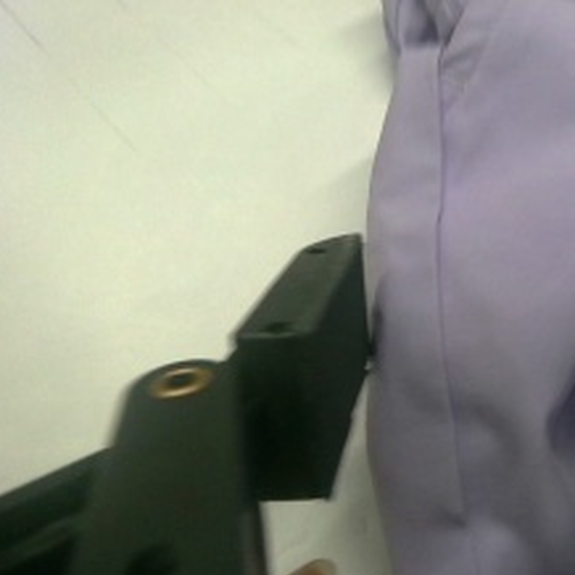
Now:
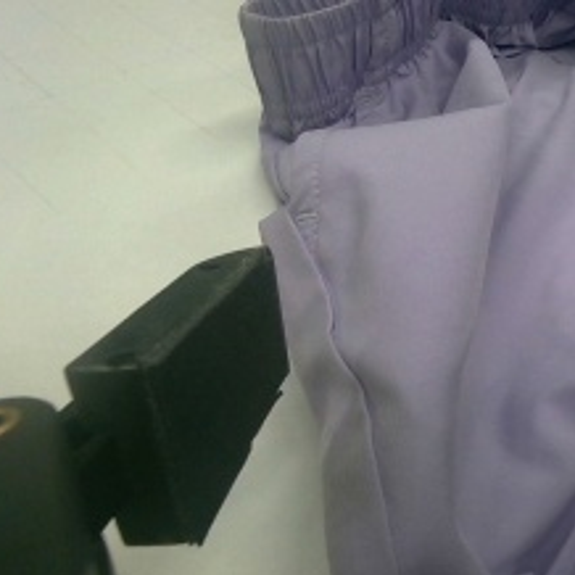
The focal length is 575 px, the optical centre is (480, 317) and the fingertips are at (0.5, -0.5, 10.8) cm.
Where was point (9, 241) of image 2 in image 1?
[86, 187]
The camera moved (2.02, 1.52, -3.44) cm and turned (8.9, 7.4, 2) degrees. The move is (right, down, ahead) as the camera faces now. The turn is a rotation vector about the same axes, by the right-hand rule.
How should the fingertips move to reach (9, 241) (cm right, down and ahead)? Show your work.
Match in image 1: (86, 187)
Lens distortion: small
Corrected for the turn = (86, 187) rotated by (-8.9, -7.4, -2) degrees = (-27, 286)
Parallax in y = 286 - 241 = 45 px
Pixels from centre = 286 - 317 = -31 px
Depth = (focal length × move down - pixels from centre × move ahead) / parallax = (575 × 1.52 - (-31) × (-3.44)) / 45 = (874 - 106.64) / 45 = 767.36 / 45 = 17.1 cm
Right of the camera ≈ -14.2 cm
Down from the camera ≈ -2.3 cm
From the fingertips = (right, down, depth) - fingertips = (-14.2, -2.3, 17.1) - (0.5, -0.5, 10.8) = (-14.7, -1.8, 6.3) cm
If I closed now, would that point be between the fingertips? no
